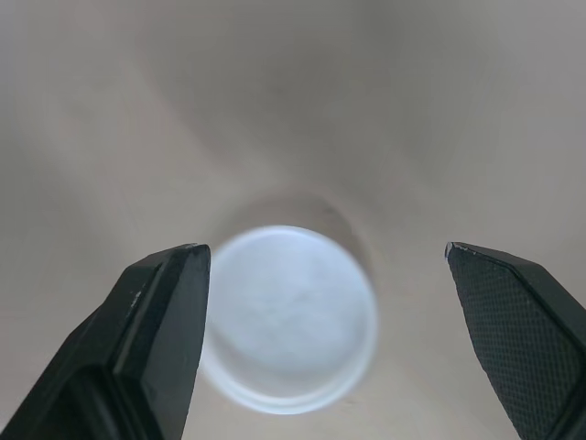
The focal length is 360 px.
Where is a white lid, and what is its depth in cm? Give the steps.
Location: (287, 316)
Opposite edges: (282, 413), (301, 228)
Size in the image = sqrt((301 - 282)^2 + (413 - 228)^2) = 186 px
Physical size ≈ 6.6 cm
Distance = focal length * physical size / size in the image = 360 * 6.6 / 186 = 12.8 cm
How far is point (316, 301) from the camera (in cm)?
13.1
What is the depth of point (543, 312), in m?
0.064
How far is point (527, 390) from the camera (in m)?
0.068
